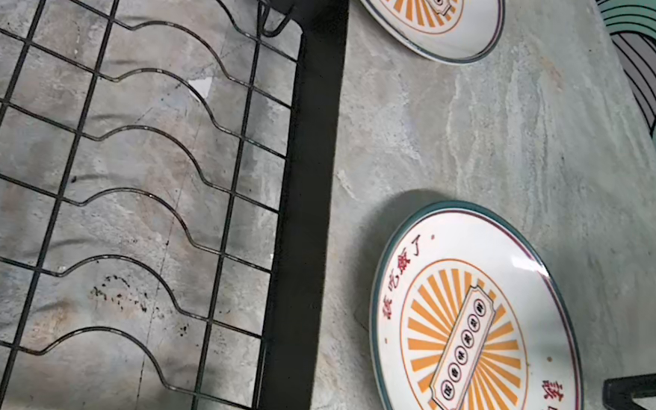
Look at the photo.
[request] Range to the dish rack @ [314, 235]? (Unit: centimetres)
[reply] 25.7 cm
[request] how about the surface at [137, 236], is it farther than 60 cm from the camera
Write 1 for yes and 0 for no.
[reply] 0
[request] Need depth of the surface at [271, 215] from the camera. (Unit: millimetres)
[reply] 320 mm
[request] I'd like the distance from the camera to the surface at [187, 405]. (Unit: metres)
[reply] 0.254 m
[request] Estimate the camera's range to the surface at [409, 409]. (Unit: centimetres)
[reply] 34.7 cm
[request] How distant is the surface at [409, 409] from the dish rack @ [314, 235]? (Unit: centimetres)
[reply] 15.7 cm
